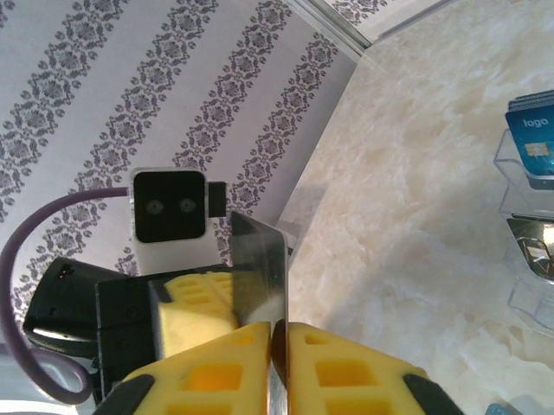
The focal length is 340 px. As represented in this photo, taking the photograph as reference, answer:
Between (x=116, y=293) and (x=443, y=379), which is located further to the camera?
(x=443, y=379)

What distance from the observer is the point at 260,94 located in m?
0.722

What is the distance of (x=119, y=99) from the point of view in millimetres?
628

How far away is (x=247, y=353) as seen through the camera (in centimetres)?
7.2

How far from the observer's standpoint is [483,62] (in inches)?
15.76

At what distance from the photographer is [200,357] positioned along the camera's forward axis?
71mm

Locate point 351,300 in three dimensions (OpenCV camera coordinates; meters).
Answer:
(0.089, 0.107, 0.406)

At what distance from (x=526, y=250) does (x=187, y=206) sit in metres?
0.210

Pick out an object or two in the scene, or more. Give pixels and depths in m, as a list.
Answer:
- credit card [260,260]: 0.100 m

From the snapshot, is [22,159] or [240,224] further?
[22,159]

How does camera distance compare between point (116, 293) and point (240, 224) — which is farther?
point (116, 293)

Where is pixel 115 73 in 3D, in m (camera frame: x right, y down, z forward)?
(-0.297, -0.254, 0.621)

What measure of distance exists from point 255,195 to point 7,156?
1.484ft

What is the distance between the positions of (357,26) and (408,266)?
0.594m

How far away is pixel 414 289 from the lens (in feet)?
1.104

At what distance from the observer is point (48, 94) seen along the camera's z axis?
587mm

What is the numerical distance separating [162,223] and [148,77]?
0.548 meters

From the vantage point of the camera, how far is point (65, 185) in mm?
614
